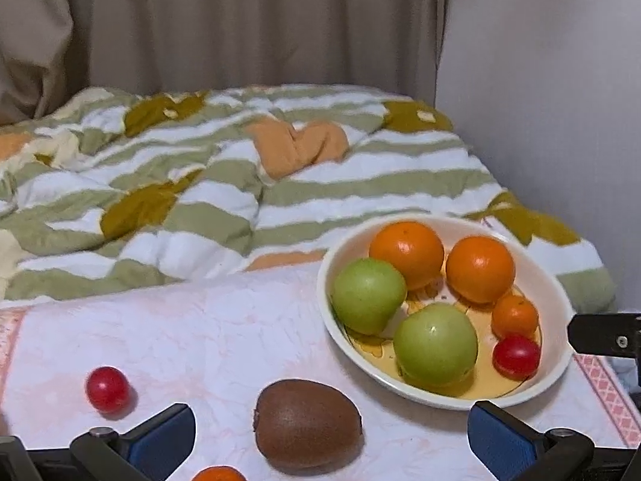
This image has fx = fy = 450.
Looking at the brown oval fruit at <303, 423> and the red cherry tomato at <514, 355>, the one that is larger in real life is the brown oval fruit.
Along the image's vertical axis, the bowl at <481, 382> is displaced from the blemished apple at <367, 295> in this direction: down.
from the camera's view, the red cherry tomato at <514, 355> is, relative to the brown oval fruit at <303, 423>, on the right.
